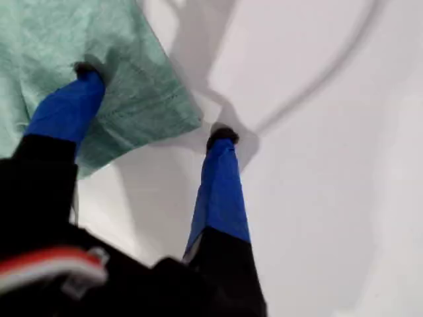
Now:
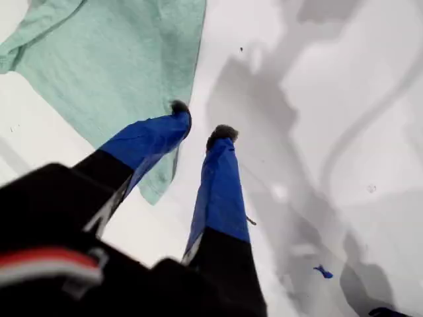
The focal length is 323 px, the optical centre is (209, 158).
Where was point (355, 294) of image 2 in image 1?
out of view
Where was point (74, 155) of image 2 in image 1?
out of view
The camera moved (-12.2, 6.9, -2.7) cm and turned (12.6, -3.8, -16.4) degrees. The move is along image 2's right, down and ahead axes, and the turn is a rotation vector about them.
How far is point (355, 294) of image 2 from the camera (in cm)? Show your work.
Same point in image 1: out of view, so can't triangulate
Depth ~ 22.8 cm
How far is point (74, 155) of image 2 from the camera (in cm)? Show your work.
Same point in image 1: out of view, so can't triangulate
Depth ~ 36.9 cm
